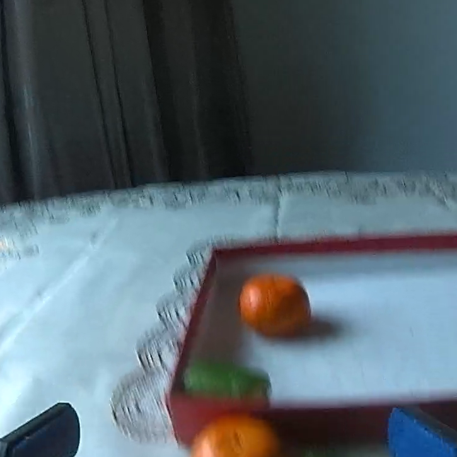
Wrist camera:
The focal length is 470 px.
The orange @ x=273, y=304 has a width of 4.4 centimeters.
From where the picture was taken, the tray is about 29.6 centimeters away.
